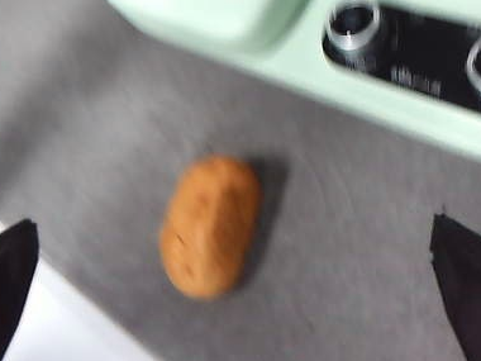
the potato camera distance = 35.5cm
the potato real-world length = 9.1cm
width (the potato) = 5.8cm
